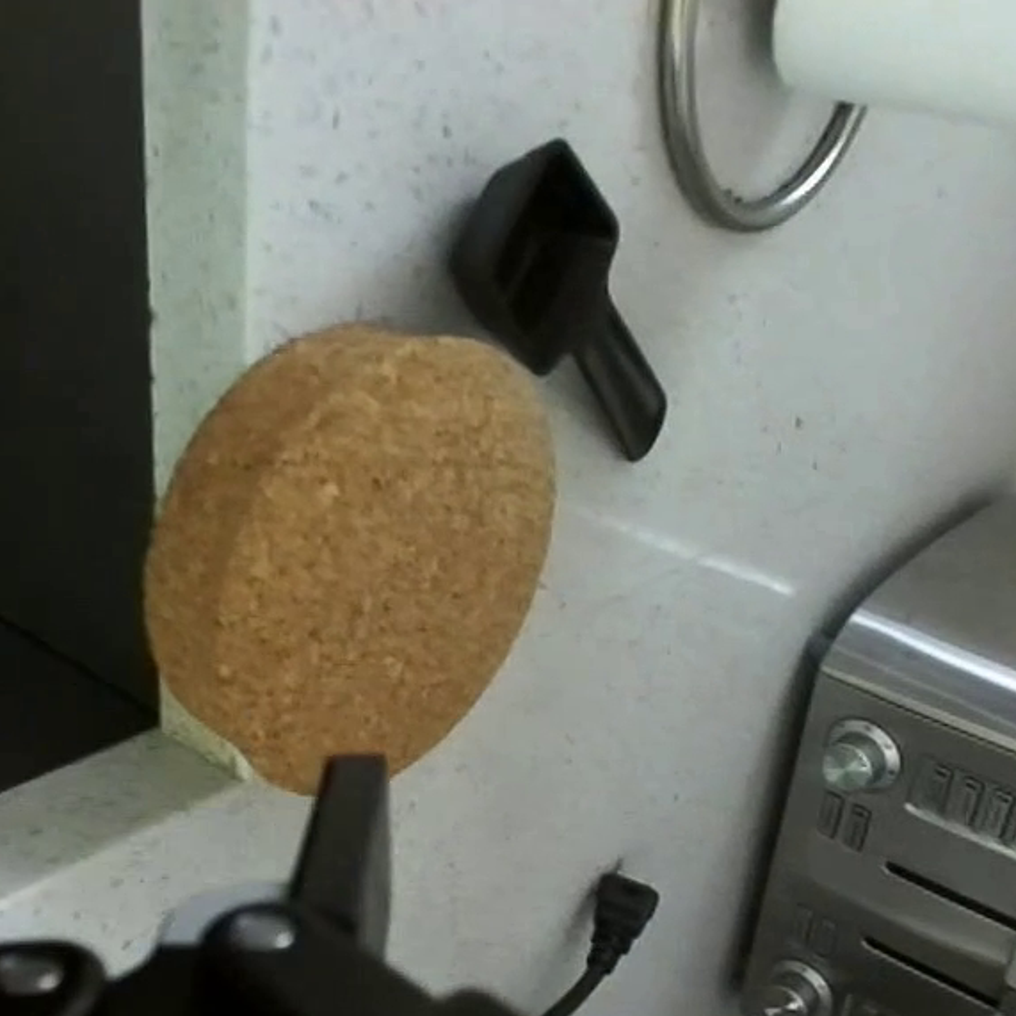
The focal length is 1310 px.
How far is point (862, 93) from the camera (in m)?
0.377
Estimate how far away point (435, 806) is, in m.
0.413
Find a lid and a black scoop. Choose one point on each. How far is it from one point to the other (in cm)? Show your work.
Lid: at (370, 550), depth ≈ 28.6 cm
Black scoop: at (545, 251), depth ≈ 33.7 cm
Gap in the image plane ≈ 9.1 cm
Depth gap = 33.7 - 28.6 = 5.1 cm
Straight-line distance = √(gap in the image plane² + depth gap²) = √(9.1² + 5.1²) = 10.4 cm
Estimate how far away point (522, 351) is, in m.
0.326
